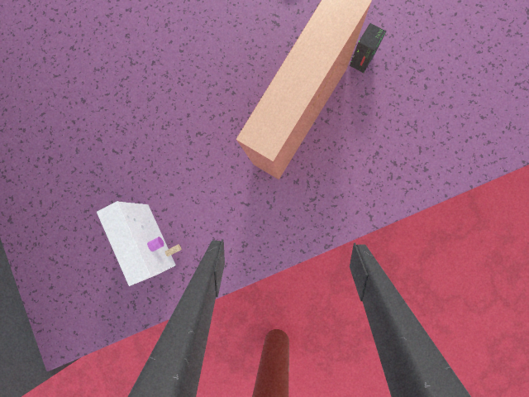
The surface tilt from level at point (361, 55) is 90 deg.
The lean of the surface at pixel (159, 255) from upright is 0 deg.
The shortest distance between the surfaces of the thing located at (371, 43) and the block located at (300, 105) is 0.6 cm.
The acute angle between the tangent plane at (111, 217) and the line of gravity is 90 deg.
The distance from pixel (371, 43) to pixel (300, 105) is 16.9 cm.
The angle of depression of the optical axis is 84 deg.
